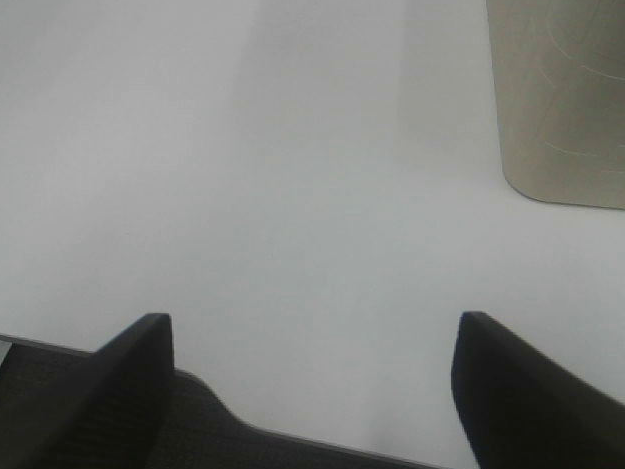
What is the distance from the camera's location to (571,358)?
33.5cm

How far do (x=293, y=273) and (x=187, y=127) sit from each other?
17.4 cm

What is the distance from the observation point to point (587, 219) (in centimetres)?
38.9

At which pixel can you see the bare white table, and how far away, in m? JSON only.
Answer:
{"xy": [243, 176], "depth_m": 0.416}

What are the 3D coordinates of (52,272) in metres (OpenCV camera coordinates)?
(-0.191, 0.028, 0.372)

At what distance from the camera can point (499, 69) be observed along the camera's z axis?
446 millimetres

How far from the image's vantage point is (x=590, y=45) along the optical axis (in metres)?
0.269

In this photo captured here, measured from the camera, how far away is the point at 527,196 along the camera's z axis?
1.313ft

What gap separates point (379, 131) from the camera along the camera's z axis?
1.443 ft

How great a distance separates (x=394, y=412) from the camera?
319 millimetres

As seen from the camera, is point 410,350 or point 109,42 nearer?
point 410,350

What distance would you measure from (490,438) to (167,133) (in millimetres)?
398

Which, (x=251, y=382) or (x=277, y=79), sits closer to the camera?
(x=251, y=382)

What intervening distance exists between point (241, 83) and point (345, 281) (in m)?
0.227

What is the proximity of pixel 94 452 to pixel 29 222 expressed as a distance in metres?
0.368

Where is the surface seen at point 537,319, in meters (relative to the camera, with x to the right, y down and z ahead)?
(0.155, 0.058, 0.349)

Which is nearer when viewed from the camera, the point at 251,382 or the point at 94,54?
the point at 251,382

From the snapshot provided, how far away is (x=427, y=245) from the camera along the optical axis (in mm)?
380
